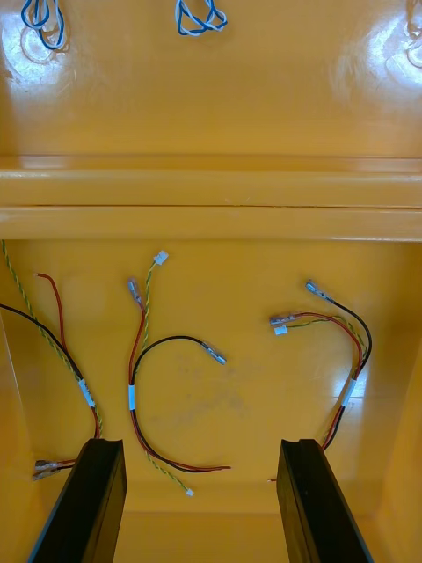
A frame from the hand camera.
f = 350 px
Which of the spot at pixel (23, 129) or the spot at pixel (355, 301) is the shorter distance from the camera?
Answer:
spot at pixel (23, 129)
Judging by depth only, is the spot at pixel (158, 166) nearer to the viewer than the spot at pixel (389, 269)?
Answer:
yes
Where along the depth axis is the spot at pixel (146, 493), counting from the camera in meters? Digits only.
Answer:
0.304
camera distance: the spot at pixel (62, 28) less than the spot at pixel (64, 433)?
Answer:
yes
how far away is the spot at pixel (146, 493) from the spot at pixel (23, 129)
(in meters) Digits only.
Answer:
0.299
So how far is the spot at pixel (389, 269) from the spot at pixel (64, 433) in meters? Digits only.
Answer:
0.275
